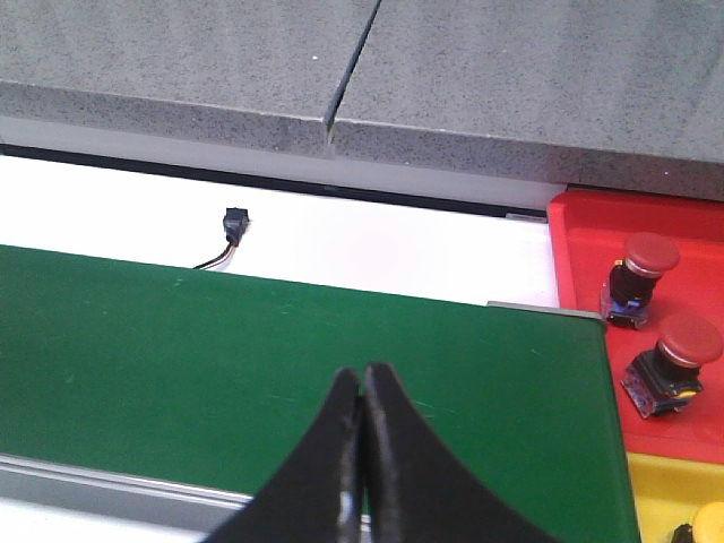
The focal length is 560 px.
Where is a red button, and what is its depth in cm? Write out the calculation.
Location: (690, 339)
Edge pixels: (691, 315), (691, 367)
Apparent size = 367 - 315 = 52 px
Physical size: about 3.5 cm
Depth = focal length * physical size / apparent size = 560 * 3.5 / 52 = 37.7 cm
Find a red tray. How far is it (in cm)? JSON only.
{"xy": [592, 223], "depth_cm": 52.4}
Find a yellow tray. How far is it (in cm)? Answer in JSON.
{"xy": [672, 487], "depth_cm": 35.2}
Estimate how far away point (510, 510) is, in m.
0.066
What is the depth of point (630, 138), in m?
0.477
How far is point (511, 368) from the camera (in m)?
0.346
